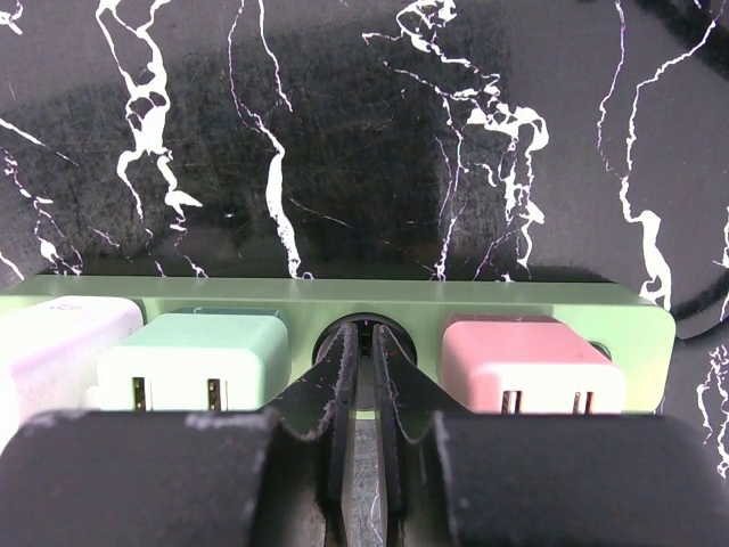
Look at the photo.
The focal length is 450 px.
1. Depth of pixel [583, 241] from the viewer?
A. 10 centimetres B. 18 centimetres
B. 18 centimetres
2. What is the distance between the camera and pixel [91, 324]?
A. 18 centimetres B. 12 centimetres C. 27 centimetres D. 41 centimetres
B. 12 centimetres
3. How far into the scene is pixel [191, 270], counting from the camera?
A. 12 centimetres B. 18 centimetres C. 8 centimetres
B. 18 centimetres
